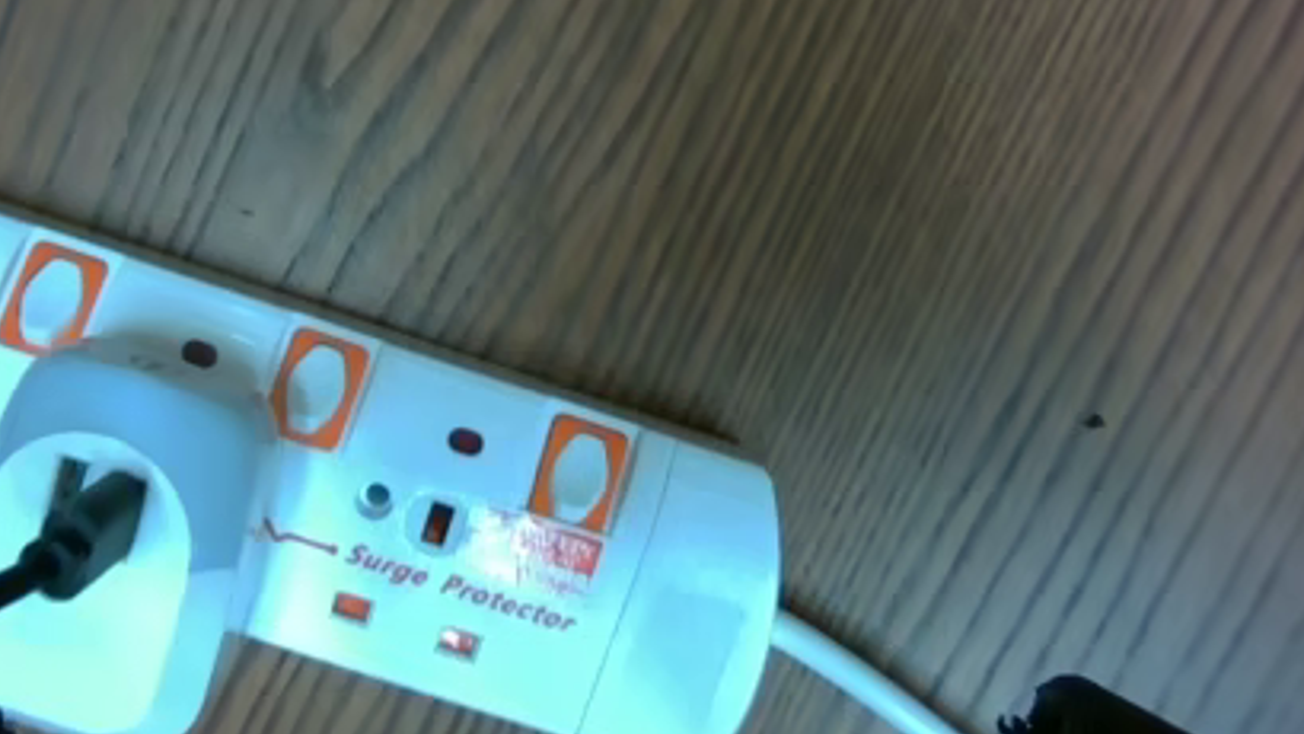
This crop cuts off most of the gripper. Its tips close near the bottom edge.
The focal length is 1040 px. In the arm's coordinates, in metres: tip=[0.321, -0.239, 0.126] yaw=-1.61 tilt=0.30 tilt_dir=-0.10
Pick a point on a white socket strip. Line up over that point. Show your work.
White socket strip: at (505, 547)
Spot straight below the gripper: (519, 452)
Error right in the image ≈ -0.002 m
Error up in the image ≈ -0.018 m
Image right, in the arm's axes = (cos(yaw), sin(yaw)) = (cos(-1.61), sin(-1.61)) = (-0.039, -0.999)
Image up, in the arm's axes = (-sin(yaw), cos(yaw)) = (0.999, -0.039)
Move = error right · image right + error up · image up = -0.002 · (-0.039, -0.999) + (-0.018) · (0.999, -0.039) = (-0.018, 0.003) m
Target = tip + move = (0.321, -0.239) + (-0.018, 0.003) = (0.303, -0.236) m
Distance to move = √((-0.018)² + 0.003²) = 0.018 m
Lined up before moving (within 0.02 m)? 0.018 < 0.02, so yes
